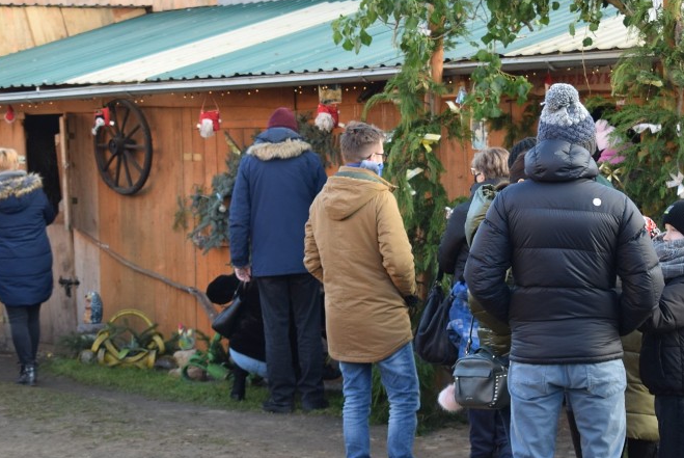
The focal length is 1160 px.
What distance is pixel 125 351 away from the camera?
10.1 meters

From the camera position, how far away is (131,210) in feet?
34.9

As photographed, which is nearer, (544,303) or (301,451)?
(544,303)

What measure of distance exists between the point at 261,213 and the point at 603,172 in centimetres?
247

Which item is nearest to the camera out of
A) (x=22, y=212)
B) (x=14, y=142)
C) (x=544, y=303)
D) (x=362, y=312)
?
(x=544, y=303)

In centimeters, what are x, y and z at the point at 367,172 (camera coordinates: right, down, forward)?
(13, -29, 602)

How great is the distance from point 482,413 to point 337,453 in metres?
1.58

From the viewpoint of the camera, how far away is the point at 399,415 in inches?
232

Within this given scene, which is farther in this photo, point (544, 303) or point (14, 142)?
point (14, 142)

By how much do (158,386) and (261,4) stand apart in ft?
17.0

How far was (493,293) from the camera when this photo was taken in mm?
4512

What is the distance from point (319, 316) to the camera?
8.03 meters

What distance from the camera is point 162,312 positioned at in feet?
34.3

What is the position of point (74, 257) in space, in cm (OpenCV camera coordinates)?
(-259, 27, 1122)

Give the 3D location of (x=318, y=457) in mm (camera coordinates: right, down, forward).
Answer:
(-143, 1365, 6971)

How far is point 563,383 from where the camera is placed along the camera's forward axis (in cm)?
441

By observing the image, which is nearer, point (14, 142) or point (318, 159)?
point (318, 159)

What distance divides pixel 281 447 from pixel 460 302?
6.58 feet

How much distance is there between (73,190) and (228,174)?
2.48 m

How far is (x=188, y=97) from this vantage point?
9.82 metres

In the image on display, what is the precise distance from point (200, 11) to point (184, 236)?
4.01m

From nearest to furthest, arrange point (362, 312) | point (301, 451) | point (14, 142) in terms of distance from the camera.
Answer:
point (362, 312) < point (301, 451) < point (14, 142)

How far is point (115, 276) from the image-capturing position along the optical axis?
1086 cm
